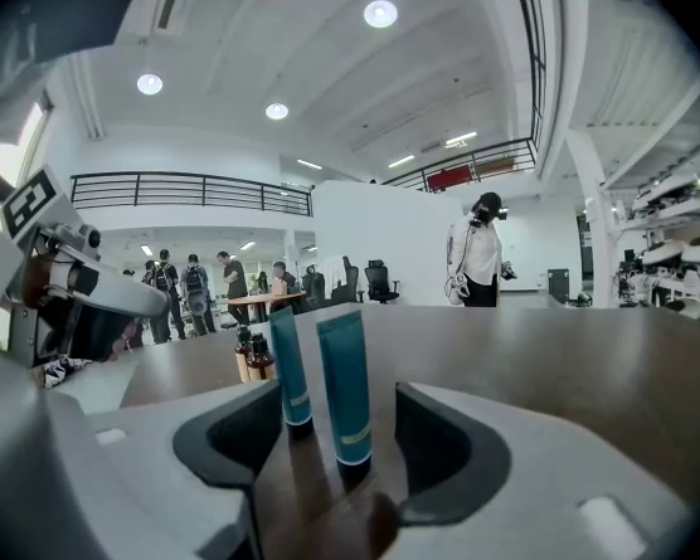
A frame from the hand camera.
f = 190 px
- does pixel (477, 264) sit further than 3 m away from the lens
- No.
- Judging by depth only, is pixel (301, 209) nearer to the viewer than pixel (417, 278)?
- No.
- Estimate how far from the lens pixel (413, 196) is. (Unit: metres)
- 3.50 m.
- How long would a straight line from pixel (189, 277) to pixel (301, 209) be? (Unit: metres)
- 3.63 m.
- How far does pixel (477, 264) sit from pixel (297, 146)? (Unit: metres)
- 6.40 m.
- am i right that pixel (189, 277) is further from camera than pixel (378, 293)
- No.
- Estimate the distance between the camera and pixel (297, 146). (Unit: metres)
- 5.39 m.
